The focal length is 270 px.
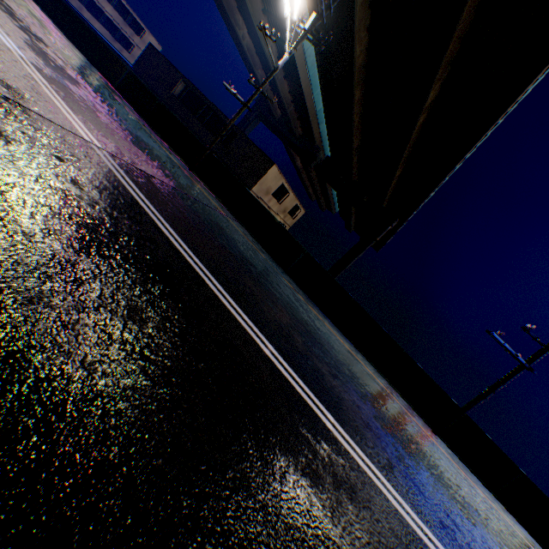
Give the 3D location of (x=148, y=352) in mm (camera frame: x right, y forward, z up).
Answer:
(-1123, 2453, -694)

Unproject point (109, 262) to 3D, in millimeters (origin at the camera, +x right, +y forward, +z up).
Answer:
(-1800, 2992, 126)

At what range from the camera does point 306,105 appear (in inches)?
1452

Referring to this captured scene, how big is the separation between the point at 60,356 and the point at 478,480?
45.0 ft

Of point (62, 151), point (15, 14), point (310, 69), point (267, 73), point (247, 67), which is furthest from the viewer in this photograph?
point (247, 67)

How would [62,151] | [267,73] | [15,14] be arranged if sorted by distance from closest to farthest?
[62,151], [15,14], [267,73]

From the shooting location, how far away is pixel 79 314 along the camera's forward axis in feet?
7.18

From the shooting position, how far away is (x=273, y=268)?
34.4 feet

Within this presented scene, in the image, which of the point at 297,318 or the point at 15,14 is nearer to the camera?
the point at 297,318

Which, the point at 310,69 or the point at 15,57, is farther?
the point at 310,69

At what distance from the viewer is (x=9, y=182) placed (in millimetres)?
2734

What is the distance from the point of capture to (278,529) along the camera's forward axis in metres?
2.10

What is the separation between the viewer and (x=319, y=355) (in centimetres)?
647

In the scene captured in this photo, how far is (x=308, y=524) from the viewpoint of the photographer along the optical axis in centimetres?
236

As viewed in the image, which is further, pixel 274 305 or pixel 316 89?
pixel 316 89

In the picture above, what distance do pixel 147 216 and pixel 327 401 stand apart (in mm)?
4489

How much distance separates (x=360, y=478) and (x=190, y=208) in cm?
703

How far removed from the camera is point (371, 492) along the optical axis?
3.55 meters

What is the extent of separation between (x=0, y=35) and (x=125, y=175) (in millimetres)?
4758

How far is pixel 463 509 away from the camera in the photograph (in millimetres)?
6035

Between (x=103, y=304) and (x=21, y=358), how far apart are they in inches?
33.8

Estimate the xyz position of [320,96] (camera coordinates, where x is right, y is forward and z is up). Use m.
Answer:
(6.24, 37.34, 24.22)

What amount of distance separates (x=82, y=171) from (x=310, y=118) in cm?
4235
